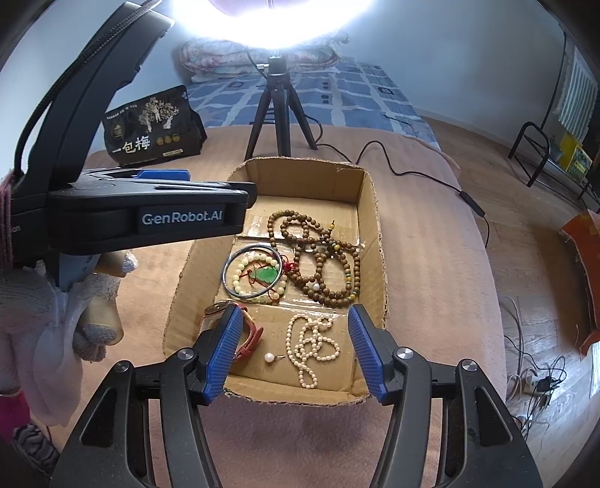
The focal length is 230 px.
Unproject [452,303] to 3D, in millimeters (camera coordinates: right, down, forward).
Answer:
(195, 67, 232)

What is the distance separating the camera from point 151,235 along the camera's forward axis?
0.229ft

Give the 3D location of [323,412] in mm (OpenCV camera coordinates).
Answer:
(27, 155, 179)

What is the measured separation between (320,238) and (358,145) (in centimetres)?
25.6

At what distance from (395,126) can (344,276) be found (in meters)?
0.462

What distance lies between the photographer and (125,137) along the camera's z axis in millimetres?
356

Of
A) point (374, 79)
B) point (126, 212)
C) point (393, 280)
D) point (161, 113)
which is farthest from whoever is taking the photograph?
point (374, 79)

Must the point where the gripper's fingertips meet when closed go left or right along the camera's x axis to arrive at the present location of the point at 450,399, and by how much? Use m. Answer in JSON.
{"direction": "right", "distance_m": 0.059}

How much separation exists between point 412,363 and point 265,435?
180mm

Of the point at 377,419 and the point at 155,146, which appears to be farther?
the point at 155,146

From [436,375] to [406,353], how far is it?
0.017m

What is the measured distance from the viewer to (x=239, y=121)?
0.516 meters

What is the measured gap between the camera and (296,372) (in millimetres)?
194

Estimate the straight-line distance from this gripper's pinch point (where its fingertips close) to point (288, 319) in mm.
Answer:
103

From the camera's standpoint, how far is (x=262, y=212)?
30.6 centimetres

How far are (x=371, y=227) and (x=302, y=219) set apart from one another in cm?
8.8

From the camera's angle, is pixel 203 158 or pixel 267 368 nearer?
pixel 267 368

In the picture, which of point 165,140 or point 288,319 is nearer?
point 288,319

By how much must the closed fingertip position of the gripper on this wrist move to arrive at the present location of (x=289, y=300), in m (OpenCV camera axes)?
(-0.007, 0.017, 0.111)

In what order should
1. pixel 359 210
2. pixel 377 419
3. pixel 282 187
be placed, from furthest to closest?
pixel 282 187 > pixel 359 210 > pixel 377 419

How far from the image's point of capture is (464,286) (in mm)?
244

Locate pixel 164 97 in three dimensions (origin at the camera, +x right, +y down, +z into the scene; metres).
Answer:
(-0.247, -0.286, 0.315)

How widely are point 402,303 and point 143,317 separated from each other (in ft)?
1.014

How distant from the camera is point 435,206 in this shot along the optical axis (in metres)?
0.320

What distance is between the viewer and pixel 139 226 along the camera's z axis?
0.215 ft

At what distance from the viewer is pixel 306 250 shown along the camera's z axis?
0.271 meters

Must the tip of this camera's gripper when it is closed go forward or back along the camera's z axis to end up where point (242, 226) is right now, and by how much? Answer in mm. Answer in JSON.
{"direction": "back", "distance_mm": 27}
